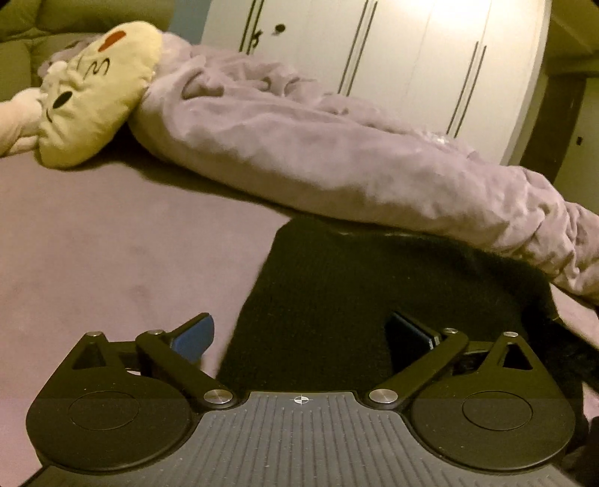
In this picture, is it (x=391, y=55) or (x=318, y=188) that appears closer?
(x=318, y=188)

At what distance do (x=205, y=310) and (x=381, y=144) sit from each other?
0.293m

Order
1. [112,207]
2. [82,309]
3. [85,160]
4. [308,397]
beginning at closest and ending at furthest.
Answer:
1. [308,397]
2. [82,309]
3. [112,207]
4. [85,160]

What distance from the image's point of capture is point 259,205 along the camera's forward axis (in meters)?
0.333

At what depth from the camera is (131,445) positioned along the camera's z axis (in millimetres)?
38

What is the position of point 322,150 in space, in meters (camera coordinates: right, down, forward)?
(0.026, -0.117, 0.323)

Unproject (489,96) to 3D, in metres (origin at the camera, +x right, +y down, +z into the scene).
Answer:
(1.283, -1.022, 1.360)

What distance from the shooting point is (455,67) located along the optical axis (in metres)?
1.354

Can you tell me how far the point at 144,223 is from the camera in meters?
0.247

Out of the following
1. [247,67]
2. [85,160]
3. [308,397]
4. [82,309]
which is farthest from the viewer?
[247,67]

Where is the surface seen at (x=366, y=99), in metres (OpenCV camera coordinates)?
(0.446, -0.999, 1.663)

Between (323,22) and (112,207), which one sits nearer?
(112,207)

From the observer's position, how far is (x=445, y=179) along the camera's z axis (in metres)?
0.329

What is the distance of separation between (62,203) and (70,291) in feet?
0.504

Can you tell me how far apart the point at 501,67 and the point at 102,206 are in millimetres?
2191

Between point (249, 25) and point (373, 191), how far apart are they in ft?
6.716

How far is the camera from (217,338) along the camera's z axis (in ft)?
0.547

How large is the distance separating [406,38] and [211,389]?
204.6cm

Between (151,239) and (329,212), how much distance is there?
8.08 inches

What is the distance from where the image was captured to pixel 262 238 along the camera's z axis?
28.0cm

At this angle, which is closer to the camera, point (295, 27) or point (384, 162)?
point (384, 162)

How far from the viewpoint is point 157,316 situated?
0.168 meters

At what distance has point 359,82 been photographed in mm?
1617
